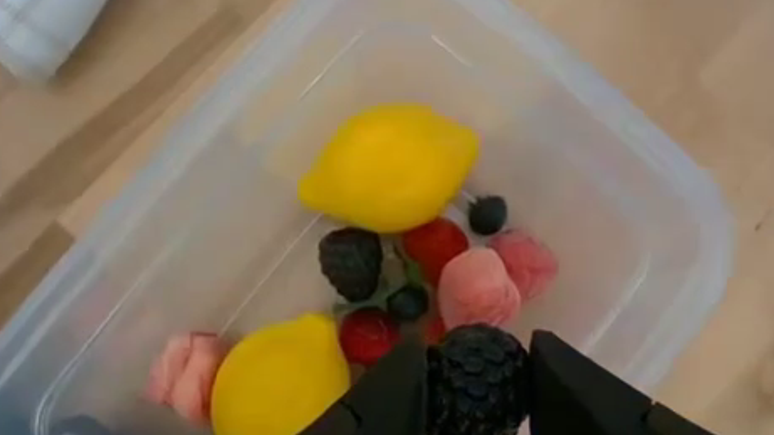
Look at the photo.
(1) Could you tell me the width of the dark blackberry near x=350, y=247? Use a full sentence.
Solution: To grasp the dark blackberry near x=350, y=247, the gripper must open about 2.1 centimetres.
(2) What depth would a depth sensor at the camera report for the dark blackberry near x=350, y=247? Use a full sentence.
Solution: In this image, the depth of the dark blackberry near x=350, y=247 is roughly 19.1 centimetres.
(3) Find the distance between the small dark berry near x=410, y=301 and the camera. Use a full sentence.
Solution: The small dark berry near x=410, y=301 is at a depth of 19.6 centimetres.
